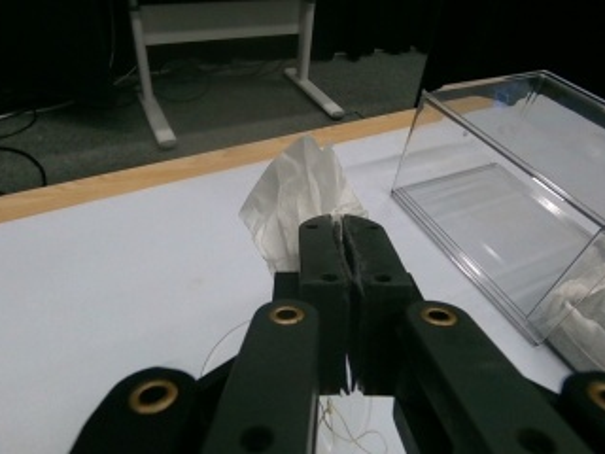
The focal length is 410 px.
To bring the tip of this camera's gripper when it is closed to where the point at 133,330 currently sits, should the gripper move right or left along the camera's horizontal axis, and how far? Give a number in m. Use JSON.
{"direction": "left", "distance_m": 0.126}

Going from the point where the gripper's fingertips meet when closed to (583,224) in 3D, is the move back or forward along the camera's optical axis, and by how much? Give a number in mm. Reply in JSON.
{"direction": "forward", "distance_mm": 133}

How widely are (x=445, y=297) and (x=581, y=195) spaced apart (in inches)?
7.32

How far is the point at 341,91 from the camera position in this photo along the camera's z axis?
2020mm

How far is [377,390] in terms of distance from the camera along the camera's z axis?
82mm

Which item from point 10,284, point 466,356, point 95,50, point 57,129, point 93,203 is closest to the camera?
point 466,356

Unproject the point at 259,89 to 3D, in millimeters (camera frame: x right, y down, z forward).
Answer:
(-204, -655, 1956)

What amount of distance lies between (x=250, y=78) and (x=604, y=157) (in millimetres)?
1873

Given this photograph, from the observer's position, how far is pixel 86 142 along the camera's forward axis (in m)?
1.512

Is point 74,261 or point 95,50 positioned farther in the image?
point 95,50

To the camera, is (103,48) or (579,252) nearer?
(579,252)

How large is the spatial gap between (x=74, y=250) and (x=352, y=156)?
0.289 metres

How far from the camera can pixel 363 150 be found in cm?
46.7

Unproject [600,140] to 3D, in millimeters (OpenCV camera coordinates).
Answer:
(264, -76, 365)

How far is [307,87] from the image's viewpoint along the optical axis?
194.7 centimetres

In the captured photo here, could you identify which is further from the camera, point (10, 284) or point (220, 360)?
point (10, 284)

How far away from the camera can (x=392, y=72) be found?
88.29 inches

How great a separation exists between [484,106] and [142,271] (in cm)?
34.2

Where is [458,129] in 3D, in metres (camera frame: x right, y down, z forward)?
(0.119, -0.074, 0.314)

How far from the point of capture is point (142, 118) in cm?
167.3

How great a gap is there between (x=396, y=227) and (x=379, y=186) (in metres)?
0.060

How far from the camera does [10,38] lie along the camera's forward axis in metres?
1.300

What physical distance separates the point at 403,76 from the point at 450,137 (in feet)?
6.869

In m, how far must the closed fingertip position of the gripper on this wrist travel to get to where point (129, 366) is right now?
0.210

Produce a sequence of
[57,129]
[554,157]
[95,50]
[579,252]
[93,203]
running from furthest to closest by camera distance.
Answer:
[57,129]
[95,50]
[554,157]
[93,203]
[579,252]

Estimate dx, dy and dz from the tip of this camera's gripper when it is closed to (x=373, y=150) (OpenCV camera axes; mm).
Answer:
(72, -95, 355)

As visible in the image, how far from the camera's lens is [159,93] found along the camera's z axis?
183.9 centimetres
